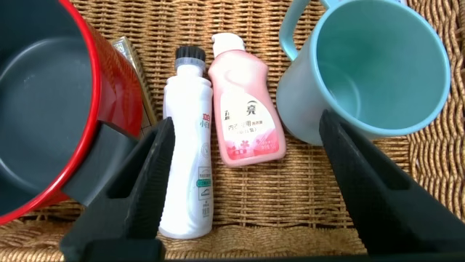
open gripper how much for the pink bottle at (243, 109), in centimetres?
Roughly 4.7 cm.
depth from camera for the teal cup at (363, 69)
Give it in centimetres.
The depth is 17.8 cm.
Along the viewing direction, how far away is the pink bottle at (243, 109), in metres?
Looks like 0.184 m.
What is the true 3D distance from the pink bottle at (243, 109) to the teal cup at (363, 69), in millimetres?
96 mm or so.
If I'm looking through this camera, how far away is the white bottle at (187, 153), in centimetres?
The white bottle at (187, 153) sits about 17.9 cm away.
